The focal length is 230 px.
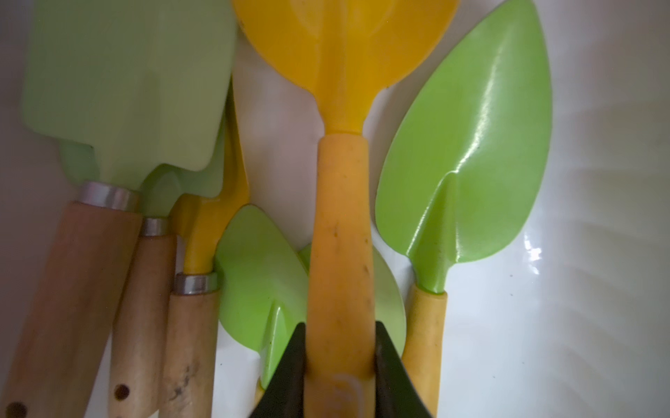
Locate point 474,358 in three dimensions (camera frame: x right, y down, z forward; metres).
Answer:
(0.079, 0.082, 0.133)

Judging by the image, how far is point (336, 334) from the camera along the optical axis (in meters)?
0.065

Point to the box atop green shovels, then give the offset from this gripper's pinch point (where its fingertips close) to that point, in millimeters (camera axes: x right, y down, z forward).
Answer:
(467, 145), offset (53, -74, 0)

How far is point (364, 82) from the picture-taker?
0.080 meters

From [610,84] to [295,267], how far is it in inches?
5.39

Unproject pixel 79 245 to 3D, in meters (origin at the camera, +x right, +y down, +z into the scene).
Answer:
(-0.089, 0.013, 0.081)

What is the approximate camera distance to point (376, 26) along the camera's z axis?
0.258ft

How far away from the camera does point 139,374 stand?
10.3cm

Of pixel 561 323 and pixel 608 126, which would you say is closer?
pixel 608 126

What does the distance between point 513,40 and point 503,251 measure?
0.086 metres

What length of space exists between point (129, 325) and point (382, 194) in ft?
0.399

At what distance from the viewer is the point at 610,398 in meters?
0.098

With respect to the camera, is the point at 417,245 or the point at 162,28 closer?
the point at 162,28

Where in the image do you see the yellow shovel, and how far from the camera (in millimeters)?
(341, 235), 70 millimeters

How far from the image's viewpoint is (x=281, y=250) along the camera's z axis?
11.4 cm

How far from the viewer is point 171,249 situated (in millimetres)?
111

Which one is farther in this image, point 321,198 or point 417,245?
point 417,245

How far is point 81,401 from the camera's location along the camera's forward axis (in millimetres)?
84

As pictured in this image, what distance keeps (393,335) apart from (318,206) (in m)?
0.078
